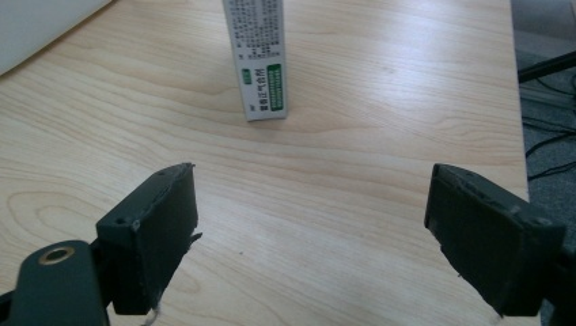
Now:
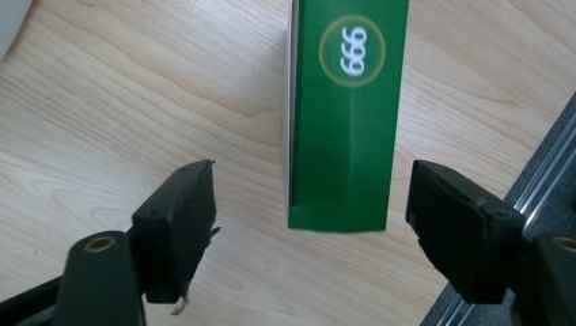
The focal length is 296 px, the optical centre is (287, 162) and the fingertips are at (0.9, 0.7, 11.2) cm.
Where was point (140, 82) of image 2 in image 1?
[114, 83]
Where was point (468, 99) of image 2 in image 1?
[421, 64]
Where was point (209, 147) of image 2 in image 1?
[172, 121]
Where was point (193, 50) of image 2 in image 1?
[166, 61]
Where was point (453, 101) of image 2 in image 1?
[408, 66]
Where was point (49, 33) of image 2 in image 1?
[49, 64]
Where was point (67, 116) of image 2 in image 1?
[32, 112]
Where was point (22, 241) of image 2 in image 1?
out of view
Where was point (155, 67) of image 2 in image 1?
[131, 73]
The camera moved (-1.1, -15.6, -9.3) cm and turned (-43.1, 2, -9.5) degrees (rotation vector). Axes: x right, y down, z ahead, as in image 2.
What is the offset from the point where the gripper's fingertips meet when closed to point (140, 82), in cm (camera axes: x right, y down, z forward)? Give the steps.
In image 1: (114, 83)
Lens distortion: small
Without the rotation = (114, 83) rotated by (43.1, -2, 9.5) degrees = (-14, -407)
Parallax in y = -407 − 82 = -489 px
Pixels from centre = -407 − 162 = -569 px
Depth = (focal length × move down − pixels from centre × move ahead) ÷ parallax = (296 × (-15.6) − (-569) × (-9.3)) ÷ (-489) = (-4617.6 − 5291.7) ÷ (-489) = -9909.3 ÷ (-489) = 20.3 cm
Right of the camera = (x − centre x) × depth ÷ focal length = (140 − 287) × 20.3 ÷ 296 = -10.1 cm
Down from the camera = (y − centre y) × depth ÷ focal length = (82 − 162) × 20.3 ÷ 296 = -5.5 cm
Offset = (right, down, depth) − fingertips = (-10.1, -5.5, 20.3) − (0.9, 0.7, 11.2) = (-11.0, -6.2, 9.1) cm
Between the fingers? no
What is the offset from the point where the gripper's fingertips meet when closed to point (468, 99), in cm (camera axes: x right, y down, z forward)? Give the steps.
In image 1: (421, 64)
Lens distortion: small
Without the rotation = (421, 64) rotated by (43.1, -2, 9.5) degrees = (573, -302)
Parallax in y = -302 − 99 = -401 px
Pixels from centre = -302 − 162 = -464 px
Depth = (focal length × move down − pixels from centre × move ahead) ÷ parallax = (296 × (-15.6) − (-464) × (-9.3)) ÷ (-401) = (-4617.6 − 4315.2) ÷ (-401) = -8932.8 ÷ (-401) = 22.3 cm
Right of the camera = (x − centre x) × depth ÷ focal length = (468 − 287) × 22.3 ÷ 296 = 13.6 cm
Down from the camera = (y − centre y) × depth ÷ focal length = (99 − 162) × 22.3 ÷ 296 = -4.7 cm
Offset = (right, down, depth) − fingertips = (13.6, -4.7, 22.3) − (0.9, 0.7, 11.2) = (12.7, -5.4, 11.1) cm
Between the fingers? no
